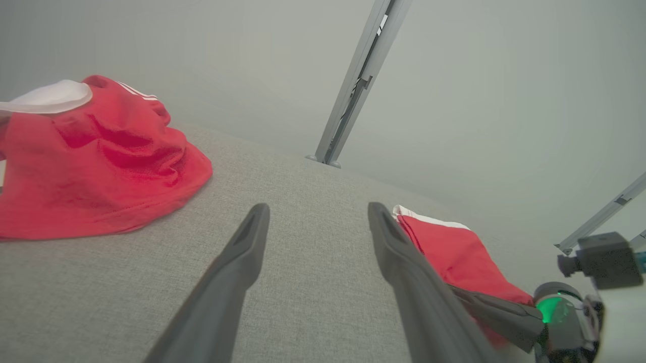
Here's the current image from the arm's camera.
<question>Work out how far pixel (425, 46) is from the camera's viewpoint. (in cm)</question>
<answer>59.6 cm</answer>
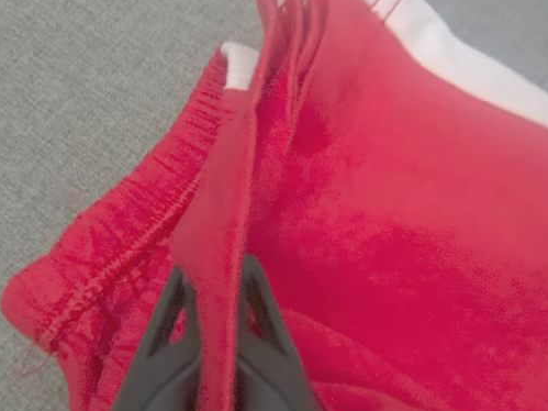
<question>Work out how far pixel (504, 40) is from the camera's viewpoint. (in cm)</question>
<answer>19.8 cm</answer>
